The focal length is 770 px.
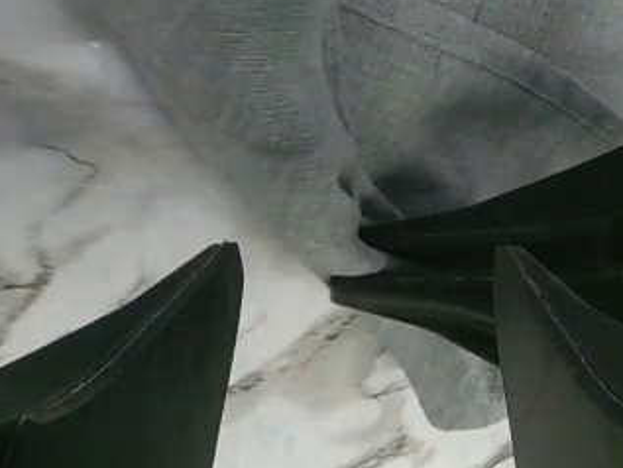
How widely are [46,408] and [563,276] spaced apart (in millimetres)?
118

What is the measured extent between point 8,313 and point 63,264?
0.053ft

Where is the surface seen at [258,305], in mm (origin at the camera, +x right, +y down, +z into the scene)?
(-15, 20, 226)

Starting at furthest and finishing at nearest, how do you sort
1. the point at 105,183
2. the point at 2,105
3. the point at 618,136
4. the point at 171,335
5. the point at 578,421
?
the point at 618,136, the point at 105,183, the point at 2,105, the point at 171,335, the point at 578,421

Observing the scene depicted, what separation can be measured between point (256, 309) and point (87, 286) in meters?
0.052

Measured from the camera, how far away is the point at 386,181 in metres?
0.217

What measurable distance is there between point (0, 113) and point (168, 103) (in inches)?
1.31

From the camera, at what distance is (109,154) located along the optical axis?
0.175 m

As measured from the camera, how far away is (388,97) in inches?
7.95

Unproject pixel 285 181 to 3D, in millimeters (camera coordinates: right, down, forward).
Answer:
(-6, -13, 186)

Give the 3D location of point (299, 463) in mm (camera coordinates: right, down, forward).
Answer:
(-4, 80, 282)

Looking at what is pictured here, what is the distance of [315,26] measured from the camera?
0.157 m

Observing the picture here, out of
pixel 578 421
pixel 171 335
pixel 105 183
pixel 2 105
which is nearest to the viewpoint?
pixel 578 421

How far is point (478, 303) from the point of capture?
6.98 inches

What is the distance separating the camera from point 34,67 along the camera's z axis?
15.6 cm

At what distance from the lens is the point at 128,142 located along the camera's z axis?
6.91 inches

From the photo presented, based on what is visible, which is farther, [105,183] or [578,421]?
[105,183]

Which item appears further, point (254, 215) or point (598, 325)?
point (254, 215)

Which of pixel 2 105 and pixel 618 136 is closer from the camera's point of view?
pixel 2 105

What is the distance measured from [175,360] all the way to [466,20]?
133 mm

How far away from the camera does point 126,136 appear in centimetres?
17.4

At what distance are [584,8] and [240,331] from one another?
0.465 feet

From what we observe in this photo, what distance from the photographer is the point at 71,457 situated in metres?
0.079
